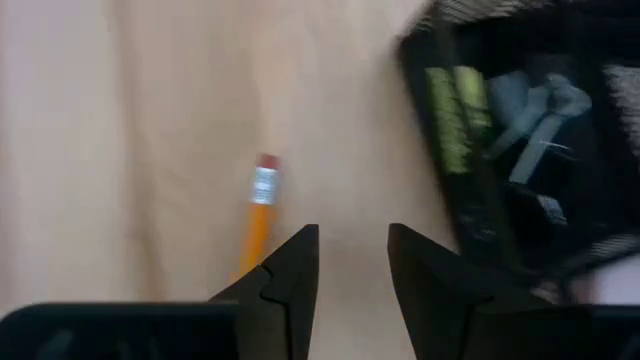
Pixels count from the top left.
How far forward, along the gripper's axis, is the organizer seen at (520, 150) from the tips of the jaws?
0.028 m in the pointing direction.
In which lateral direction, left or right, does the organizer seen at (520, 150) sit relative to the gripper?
Right, that's it.
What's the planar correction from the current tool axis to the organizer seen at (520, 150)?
Move 0.068 m to the right and 0.023 m up.
